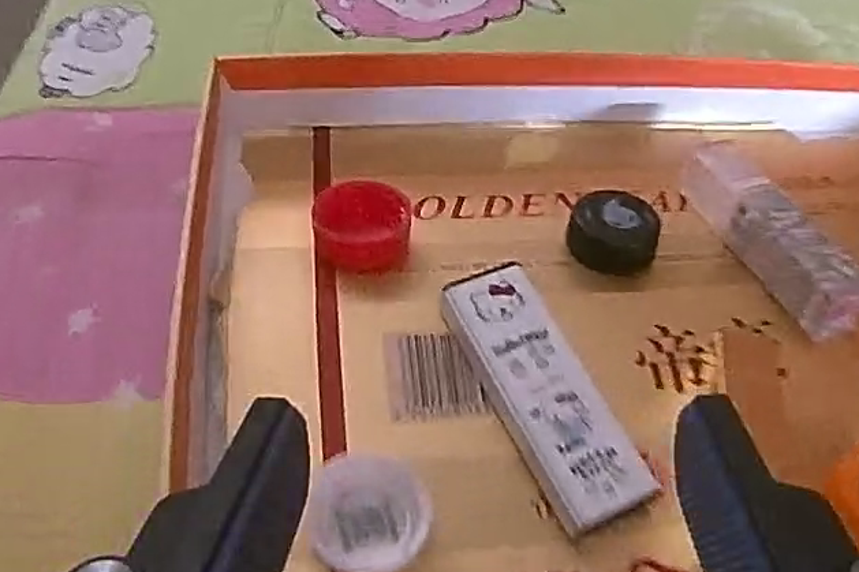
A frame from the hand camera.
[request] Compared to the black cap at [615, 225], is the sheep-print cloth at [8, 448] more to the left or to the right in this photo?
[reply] left
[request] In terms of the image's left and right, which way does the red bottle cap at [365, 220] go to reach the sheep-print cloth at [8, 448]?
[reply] left
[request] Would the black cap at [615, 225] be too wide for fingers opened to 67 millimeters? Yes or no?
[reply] no
